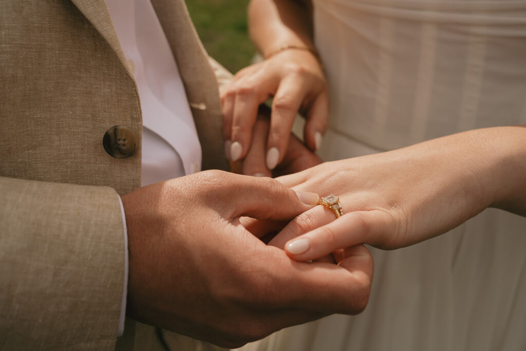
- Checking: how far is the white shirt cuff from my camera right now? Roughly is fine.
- 0.32 m
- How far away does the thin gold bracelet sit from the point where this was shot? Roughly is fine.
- 0.55 m
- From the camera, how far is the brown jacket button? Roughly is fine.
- 0.35 m
